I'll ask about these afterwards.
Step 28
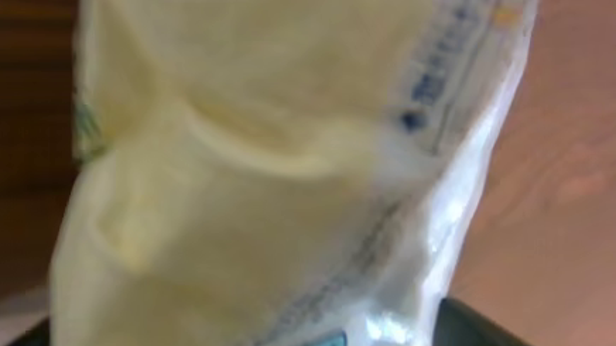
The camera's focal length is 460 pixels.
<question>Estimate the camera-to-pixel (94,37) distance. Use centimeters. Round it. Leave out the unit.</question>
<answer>10</answer>
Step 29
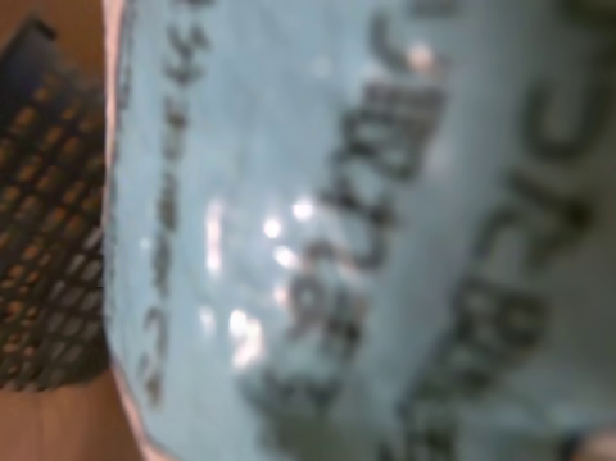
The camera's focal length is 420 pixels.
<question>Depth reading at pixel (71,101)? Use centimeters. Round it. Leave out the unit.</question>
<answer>38</answer>
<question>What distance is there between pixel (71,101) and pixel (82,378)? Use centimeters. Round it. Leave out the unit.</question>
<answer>35</answer>
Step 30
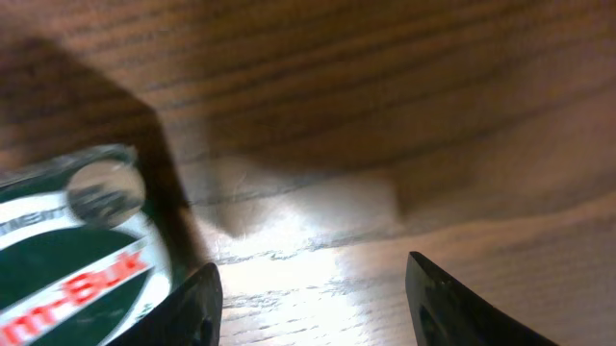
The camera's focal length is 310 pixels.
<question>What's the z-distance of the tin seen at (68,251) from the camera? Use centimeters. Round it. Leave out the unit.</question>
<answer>9</answer>
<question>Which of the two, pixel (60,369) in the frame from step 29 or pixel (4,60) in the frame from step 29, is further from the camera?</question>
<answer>pixel (60,369) in the frame from step 29</answer>
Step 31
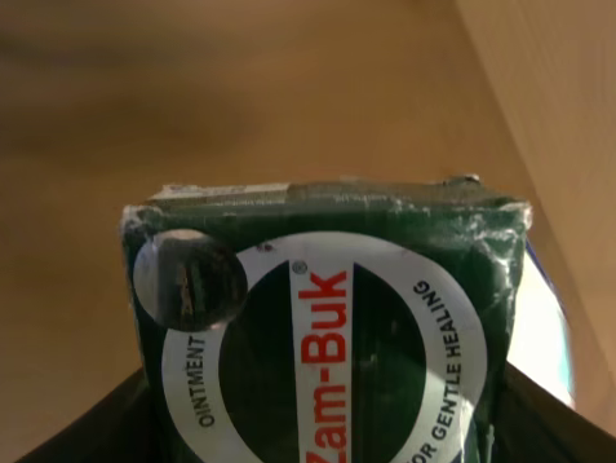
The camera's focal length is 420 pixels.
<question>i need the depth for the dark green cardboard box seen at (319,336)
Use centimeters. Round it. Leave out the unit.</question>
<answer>7</answer>
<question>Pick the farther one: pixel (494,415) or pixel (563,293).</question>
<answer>pixel (563,293)</answer>
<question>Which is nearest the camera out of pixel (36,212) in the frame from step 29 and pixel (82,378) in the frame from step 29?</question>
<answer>pixel (36,212) in the frame from step 29</answer>
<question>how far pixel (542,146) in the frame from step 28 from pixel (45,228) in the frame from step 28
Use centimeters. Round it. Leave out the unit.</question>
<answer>27</answer>
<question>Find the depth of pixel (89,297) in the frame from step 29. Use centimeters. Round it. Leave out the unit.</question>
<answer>47</answer>
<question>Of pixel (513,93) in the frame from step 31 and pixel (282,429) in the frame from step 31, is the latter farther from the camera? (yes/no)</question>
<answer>No.</answer>
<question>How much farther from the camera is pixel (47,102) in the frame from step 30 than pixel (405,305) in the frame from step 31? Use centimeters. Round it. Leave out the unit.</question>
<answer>3</answer>
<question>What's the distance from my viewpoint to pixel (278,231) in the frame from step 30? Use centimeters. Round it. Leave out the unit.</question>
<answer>11</answer>
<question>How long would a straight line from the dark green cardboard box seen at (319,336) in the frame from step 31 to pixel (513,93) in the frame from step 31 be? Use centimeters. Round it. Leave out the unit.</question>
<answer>41</answer>
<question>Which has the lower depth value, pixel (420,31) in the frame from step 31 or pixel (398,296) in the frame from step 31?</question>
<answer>pixel (398,296) in the frame from step 31</answer>
